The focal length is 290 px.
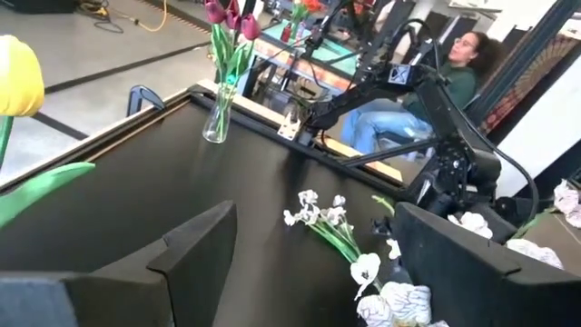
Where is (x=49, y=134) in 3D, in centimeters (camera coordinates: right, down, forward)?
(-141.6, -18.2, 169.6)

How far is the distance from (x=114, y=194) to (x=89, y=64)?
8.534 feet

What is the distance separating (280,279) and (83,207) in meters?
0.34

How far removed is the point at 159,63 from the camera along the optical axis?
304.2cm

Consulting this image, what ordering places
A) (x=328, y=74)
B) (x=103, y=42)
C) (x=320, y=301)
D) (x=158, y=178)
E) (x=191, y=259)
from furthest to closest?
(x=103, y=42) → (x=328, y=74) → (x=158, y=178) → (x=320, y=301) → (x=191, y=259)

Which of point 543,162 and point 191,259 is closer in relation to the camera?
point 191,259

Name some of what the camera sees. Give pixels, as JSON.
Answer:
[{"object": "seated person", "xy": [454, 82]}]

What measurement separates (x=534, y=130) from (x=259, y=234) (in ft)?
9.56

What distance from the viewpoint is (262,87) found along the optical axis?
2.88 metres

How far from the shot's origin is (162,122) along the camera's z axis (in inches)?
28.44

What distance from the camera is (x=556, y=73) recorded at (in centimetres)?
256.4

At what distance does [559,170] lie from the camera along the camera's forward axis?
208.9 centimetres

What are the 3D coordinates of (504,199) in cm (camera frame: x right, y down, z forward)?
(59.3, 9.3, 81.5)

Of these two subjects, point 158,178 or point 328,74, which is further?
point 328,74

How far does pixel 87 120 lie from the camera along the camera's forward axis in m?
1.93

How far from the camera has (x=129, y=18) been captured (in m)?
3.70

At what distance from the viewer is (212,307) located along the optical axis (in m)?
0.08

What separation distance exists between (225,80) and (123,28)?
353.0 centimetres
